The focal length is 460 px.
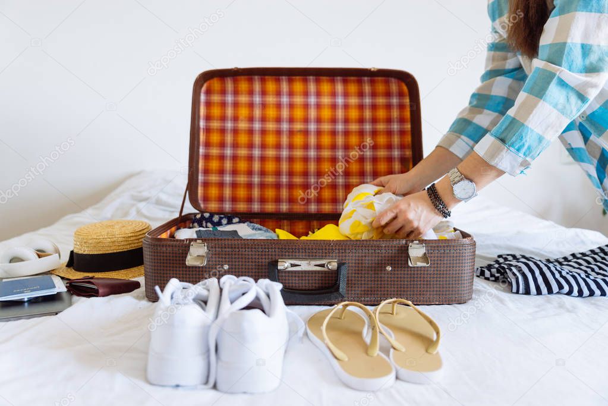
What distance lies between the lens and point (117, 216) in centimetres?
196

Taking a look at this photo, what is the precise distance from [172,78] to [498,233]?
1694mm

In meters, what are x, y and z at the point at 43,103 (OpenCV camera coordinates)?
(-1.29, -0.49, 2.29)

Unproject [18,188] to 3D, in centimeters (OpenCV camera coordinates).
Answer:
(-146, -8, 236)

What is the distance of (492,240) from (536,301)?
1.72 ft

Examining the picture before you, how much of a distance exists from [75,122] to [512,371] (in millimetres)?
2275

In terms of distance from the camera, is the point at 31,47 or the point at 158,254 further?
the point at 31,47

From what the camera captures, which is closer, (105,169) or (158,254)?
(158,254)

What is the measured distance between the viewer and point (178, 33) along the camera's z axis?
7.54 ft

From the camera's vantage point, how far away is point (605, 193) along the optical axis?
1.21m

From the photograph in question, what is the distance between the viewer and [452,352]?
792mm

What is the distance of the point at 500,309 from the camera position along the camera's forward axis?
3.23ft

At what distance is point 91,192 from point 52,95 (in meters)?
0.51

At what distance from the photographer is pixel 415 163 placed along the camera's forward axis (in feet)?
4.74

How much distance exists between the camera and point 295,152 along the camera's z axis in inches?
58.6

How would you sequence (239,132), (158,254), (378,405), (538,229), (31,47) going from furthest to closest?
(31,47) → (538,229) → (239,132) → (158,254) → (378,405)

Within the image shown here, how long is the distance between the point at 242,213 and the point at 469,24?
181cm

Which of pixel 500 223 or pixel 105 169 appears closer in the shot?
pixel 500 223

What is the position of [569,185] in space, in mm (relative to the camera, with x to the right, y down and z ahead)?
(1617, -109, 2816)

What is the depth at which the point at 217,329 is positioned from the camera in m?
0.68

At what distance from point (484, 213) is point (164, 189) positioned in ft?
4.81

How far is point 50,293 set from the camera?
100 centimetres

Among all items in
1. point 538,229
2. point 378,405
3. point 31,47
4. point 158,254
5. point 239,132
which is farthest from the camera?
point 31,47
